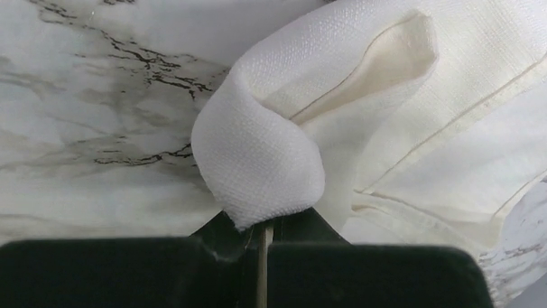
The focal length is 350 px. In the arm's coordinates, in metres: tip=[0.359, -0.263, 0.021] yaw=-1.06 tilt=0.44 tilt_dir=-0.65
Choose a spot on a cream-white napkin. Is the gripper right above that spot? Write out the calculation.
Cream-white napkin: pixel (452, 83)
Spot straight below the gripper: (272, 169)
Offset right in the image ≈ 0.090 m
Offset up in the image ≈ 0.022 m
Image right, in the arm's axes = (cos(yaw), sin(yaw)) = (cos(-1.06), sin(-1.06)) = (0.489, -0.872)
Image up, in the arm's axes = (-sin(yaw), cos(yaw)) = (0.872, 0.489)
Move = offset right × image right + offset up × image up = 0.090 × (0.489, -0.872) + 0.022 × (0.872, 0.489) = (0.063, -0.068) m
Target = tip + move = (0.359, -0.263) + (0.063, -0.068) = (0.422, -0.331) m
Distance to move = √(0.063² + (-0.068)²) = 0.093 m
Lined up (within 0.02 m)? 0.093 ≥ 0.02, so no
